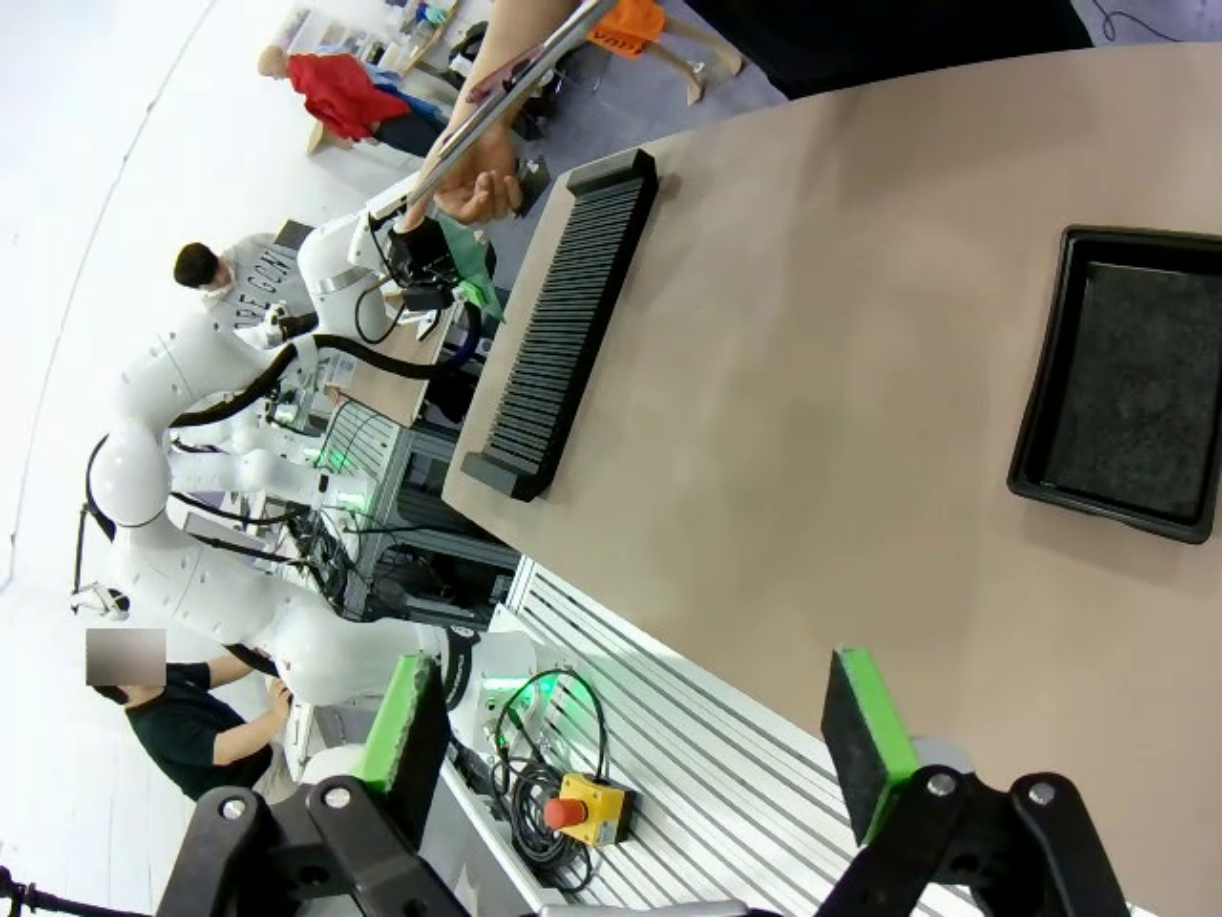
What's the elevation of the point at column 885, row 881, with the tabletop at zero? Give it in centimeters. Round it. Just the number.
36
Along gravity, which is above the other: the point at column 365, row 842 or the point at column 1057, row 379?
point at column 365, row 842
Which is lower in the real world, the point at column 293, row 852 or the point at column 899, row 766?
point at column 899, row 766
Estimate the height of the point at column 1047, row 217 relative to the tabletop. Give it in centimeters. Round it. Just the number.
0
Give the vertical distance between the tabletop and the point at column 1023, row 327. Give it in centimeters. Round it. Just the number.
0
